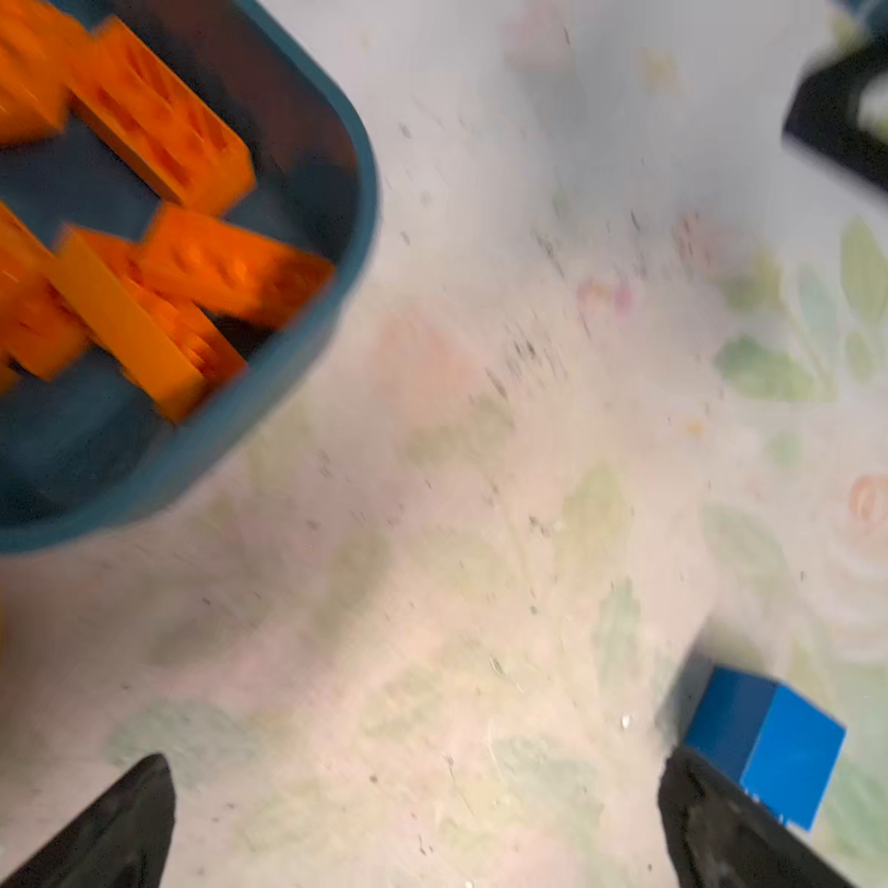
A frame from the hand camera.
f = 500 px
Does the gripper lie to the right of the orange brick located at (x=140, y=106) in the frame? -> Yep
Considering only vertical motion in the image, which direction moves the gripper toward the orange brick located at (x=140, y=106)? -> Up
